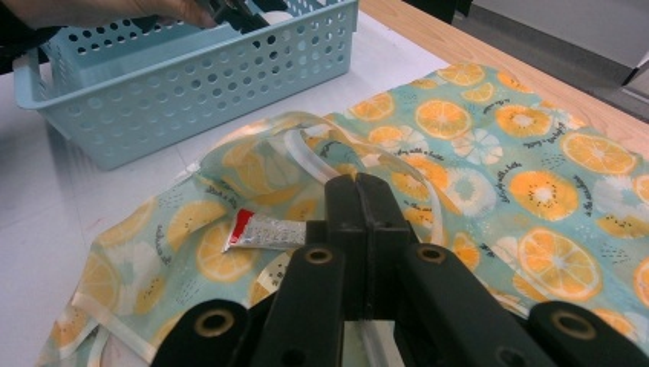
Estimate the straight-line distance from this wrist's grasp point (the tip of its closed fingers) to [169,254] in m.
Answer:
0.165

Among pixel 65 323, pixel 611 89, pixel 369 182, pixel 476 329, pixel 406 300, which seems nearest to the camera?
pixel 476 329

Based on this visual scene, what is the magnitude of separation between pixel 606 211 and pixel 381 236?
251mm

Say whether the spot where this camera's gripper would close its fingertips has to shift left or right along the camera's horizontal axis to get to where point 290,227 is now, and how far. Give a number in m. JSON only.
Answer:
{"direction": "left", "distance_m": 0.032}

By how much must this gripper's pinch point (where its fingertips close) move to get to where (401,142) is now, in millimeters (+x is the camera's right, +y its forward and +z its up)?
(61, 186, 42)

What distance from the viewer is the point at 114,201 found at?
27.9cm

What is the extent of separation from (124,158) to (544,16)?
172.3cm

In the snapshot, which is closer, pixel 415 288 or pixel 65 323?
pixel 415 288

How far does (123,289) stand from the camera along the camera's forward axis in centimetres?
21.3

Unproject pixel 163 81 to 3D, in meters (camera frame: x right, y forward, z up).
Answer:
(-0.128, 0.264, 0.081)

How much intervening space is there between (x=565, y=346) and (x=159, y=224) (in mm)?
226

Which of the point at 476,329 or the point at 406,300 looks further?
the point at 406,300

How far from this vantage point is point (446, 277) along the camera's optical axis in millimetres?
64

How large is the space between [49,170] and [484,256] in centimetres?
37.5

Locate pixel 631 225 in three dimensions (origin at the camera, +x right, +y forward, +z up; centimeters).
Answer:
(21.8, 23.4, -3.0)

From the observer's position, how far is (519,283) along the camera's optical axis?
0.215 m

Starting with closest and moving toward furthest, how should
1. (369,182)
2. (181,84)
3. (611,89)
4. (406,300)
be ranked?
1. (406,300)
2. (369,182)
3. (181,84)
4. (611,89)

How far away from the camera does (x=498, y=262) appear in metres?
0.225

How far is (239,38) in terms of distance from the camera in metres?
0.272

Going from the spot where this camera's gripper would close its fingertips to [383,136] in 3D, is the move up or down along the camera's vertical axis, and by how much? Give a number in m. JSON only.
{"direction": "up", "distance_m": 0.048}

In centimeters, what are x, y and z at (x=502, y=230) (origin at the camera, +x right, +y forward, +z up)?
(12.9, 23.9, -3.4)

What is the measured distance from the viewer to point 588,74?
135.5 cm

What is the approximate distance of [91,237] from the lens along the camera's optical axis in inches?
10.14

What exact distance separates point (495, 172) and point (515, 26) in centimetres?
161.8

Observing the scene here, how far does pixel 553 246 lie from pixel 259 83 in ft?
0.901

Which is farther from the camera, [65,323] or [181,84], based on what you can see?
[181,84]

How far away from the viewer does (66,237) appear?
258 millimetres
